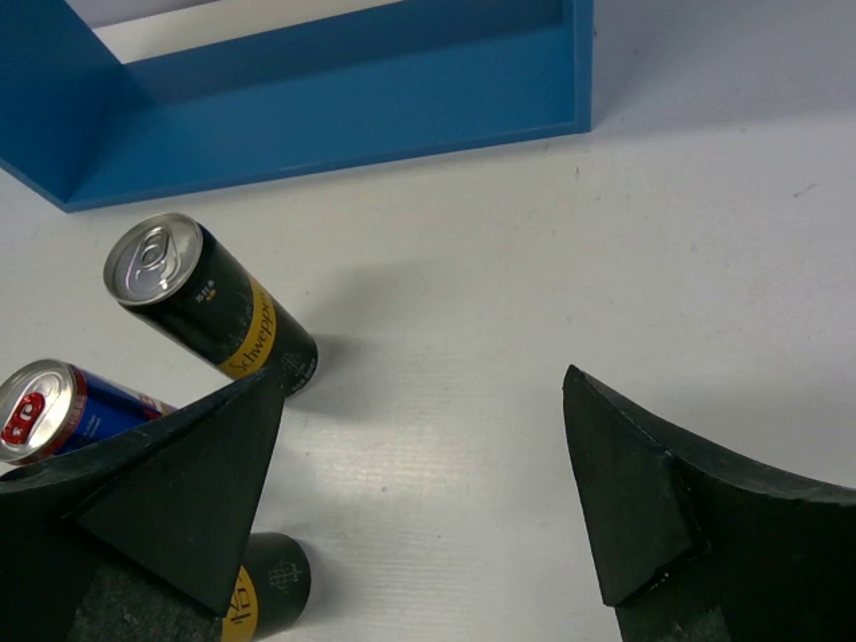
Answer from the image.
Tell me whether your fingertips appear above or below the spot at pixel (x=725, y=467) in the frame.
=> Above.
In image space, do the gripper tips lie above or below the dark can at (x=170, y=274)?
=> Below.
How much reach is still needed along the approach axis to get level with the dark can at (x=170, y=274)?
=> Roughly 9.3 centimetres.
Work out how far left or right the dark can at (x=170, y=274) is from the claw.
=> Left 12.4 centimetres.
